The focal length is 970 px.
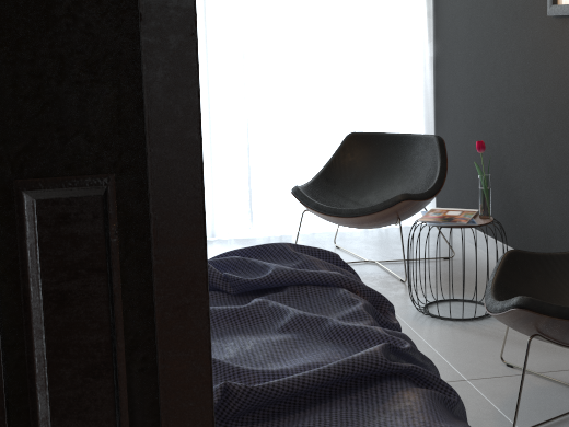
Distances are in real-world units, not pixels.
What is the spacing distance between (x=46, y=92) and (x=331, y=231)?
225 inches

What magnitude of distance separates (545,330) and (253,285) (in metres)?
0.98

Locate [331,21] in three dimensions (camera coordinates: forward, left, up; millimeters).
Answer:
(6033, -292, 1208)

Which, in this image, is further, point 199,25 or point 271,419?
point 199,25

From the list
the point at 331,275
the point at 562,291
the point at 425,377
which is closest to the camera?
the point at 425,377

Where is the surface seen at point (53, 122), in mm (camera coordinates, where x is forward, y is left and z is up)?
(575, 140, 55)

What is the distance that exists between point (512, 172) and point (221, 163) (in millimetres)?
1822

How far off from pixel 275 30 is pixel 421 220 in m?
2.08

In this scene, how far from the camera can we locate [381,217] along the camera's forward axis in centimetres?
502

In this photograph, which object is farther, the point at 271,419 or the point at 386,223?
the point at 386,223

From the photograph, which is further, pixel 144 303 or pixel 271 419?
pixel 271 419

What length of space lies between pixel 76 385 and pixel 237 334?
2040 mm

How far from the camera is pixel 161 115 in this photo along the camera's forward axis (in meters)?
0.59

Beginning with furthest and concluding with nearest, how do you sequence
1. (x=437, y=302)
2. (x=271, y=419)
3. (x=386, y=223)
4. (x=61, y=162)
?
(x=386, y=223)
(x=437, y=302)
(x=271, y=419)
(x=61, y=162)

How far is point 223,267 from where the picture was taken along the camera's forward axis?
3.08m

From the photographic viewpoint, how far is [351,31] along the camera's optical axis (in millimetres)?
6050

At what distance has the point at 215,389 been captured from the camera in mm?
2121

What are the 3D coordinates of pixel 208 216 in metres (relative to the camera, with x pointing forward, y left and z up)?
(6.12, 0.48, -0.02)

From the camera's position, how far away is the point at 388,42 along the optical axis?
6165 millimetres

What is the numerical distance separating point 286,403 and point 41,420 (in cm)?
164

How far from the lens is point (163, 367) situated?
2.02ft

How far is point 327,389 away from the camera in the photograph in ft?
7.42

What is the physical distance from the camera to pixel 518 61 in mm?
5021
